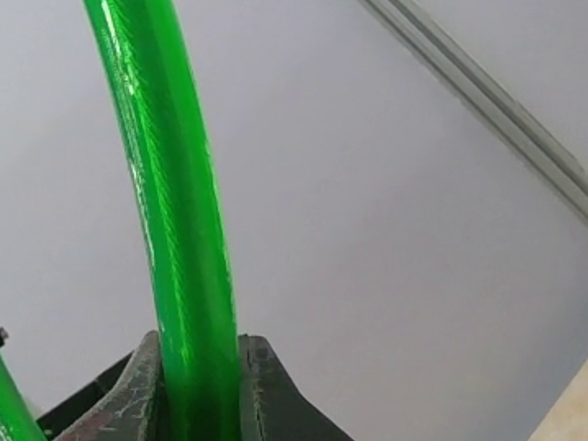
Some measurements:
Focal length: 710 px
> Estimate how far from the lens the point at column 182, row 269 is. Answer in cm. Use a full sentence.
The distance from the camera to the point at column 182, row 269 comes out to 10.6 cm.
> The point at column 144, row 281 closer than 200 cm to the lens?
yes
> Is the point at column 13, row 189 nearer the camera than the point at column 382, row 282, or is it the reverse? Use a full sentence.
The nearer to the camera, of the point at column 13, row 189 and the point at column 382, row 282, is the point at column 13, row 189.
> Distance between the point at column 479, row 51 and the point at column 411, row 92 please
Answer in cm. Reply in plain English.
Straight-line distance, the point at column 479, row 51 to the point at column 411, row 92: 8.4 cm.
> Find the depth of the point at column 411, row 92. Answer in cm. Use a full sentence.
In camera coordinates, the point at column 411, row 92 has a depth of 83.5 cm.
